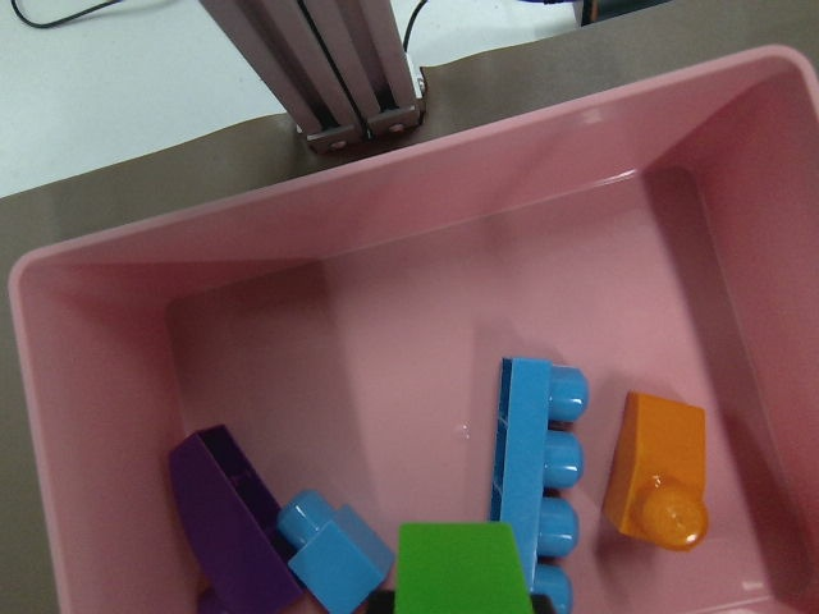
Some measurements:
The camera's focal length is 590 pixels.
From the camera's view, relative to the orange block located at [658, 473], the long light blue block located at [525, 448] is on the left.
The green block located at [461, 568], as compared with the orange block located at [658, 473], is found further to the left in the image.
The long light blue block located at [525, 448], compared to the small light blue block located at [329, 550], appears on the right side in the image.
